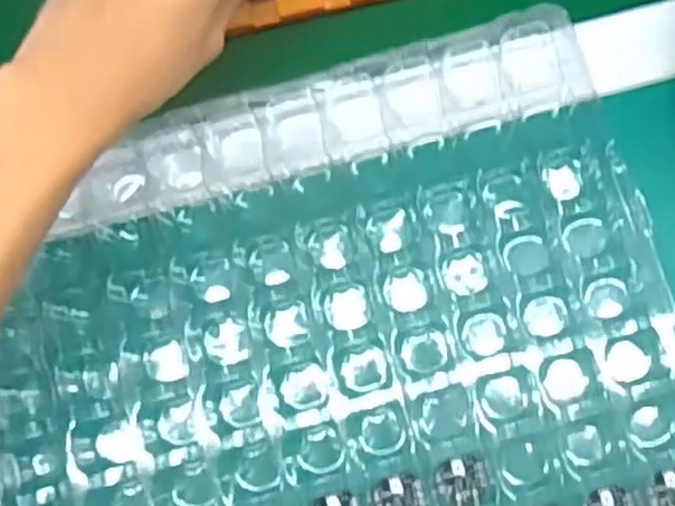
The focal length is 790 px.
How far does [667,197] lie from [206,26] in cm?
24.3

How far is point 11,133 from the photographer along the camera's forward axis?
0.323 metres

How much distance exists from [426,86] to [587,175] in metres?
0.094

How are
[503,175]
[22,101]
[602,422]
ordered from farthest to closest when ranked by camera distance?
[503,175] > [602,422] > [22,101]

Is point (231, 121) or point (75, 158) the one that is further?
point (231, 121)

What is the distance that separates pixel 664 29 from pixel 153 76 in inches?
10.59

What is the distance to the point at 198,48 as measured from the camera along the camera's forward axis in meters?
0.367

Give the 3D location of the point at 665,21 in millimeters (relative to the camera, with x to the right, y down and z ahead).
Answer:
(179, -126, 415)

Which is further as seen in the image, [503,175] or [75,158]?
[503,175]

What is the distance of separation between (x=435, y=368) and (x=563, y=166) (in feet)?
0.403

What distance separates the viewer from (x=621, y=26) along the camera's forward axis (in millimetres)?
424

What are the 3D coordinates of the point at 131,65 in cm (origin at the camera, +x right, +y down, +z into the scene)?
(-8.4, -7.8, 33.7)

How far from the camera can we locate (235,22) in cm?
44.0

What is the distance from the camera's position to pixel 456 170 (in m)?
0.414

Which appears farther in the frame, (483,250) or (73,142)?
(483,250)

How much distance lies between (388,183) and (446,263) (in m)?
0.053

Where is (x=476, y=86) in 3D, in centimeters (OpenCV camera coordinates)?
(7.3, -8.7, 40.5)

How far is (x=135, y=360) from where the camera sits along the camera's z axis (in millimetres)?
395

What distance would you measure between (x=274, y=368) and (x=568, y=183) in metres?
0.175

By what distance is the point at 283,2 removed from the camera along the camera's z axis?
1.427ft

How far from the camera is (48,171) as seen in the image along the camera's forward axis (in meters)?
0.328

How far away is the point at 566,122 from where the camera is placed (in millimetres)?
402

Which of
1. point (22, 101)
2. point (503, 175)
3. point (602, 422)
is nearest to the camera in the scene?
point (22, 101)
